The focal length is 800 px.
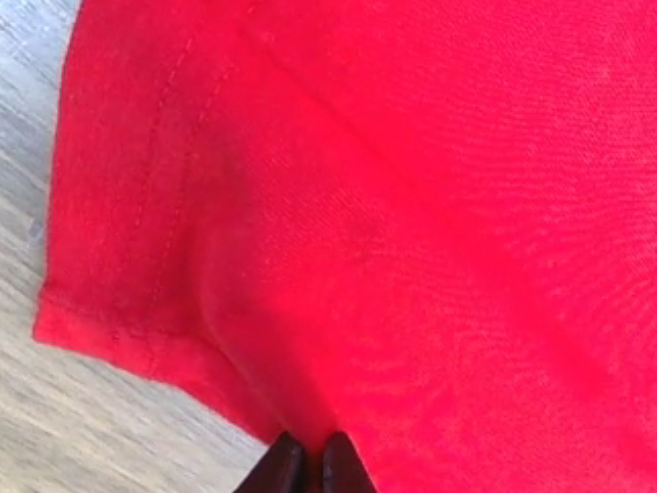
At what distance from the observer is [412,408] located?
0.565 feet

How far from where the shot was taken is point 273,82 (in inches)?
5.41

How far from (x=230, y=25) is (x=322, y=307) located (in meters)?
0.05

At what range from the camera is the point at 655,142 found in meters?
0.15

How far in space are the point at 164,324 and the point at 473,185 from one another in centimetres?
6.5

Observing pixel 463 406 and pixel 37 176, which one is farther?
pixel 463 406

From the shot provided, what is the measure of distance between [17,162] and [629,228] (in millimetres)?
112

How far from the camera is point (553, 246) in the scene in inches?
6.12

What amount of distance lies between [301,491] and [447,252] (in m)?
0.05

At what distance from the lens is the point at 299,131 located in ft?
0.46

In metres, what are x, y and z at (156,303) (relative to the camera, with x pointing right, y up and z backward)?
(-0.033, -0.011, -0.155)

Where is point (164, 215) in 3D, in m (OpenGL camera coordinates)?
(-0.029, 0.005, -0.147)

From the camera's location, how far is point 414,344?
164mm

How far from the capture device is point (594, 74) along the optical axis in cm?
13.9

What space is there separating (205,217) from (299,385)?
0.136 feet

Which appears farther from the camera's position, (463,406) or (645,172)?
(463,406)

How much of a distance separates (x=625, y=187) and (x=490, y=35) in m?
0.04

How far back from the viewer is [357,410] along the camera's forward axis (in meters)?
0.17

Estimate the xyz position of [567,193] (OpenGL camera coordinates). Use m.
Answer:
(0.044, 0.010, -0.150)

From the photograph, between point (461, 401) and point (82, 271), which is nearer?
point (82, 271)

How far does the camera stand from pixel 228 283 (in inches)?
5.97
